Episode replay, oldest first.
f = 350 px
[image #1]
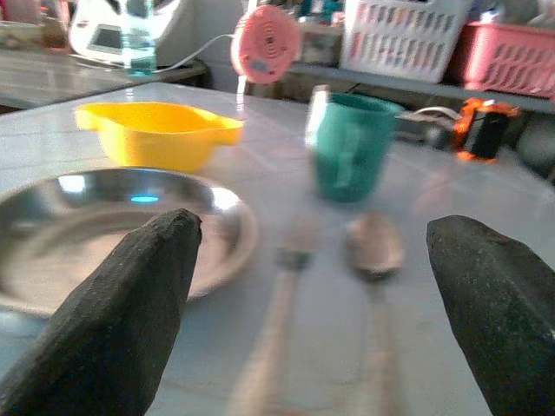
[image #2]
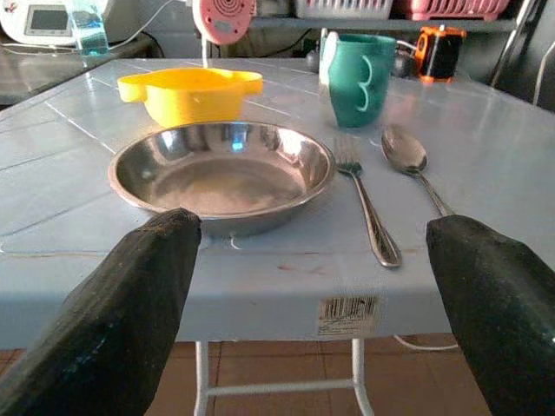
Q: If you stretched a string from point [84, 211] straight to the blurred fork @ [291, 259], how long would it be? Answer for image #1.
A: 15.3 cm
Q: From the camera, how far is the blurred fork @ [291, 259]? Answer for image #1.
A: 25.0 cm
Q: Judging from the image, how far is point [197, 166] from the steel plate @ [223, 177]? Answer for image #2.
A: 2.8 cm
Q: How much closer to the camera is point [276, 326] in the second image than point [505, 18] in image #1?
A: 45.3 cm
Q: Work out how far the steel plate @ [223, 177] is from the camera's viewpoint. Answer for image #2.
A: 29.0 cm
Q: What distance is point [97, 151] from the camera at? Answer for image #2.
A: 33.6 cm
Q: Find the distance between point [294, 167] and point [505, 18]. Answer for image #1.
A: 55.7 cm
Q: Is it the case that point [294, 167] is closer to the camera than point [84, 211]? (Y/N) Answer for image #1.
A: N
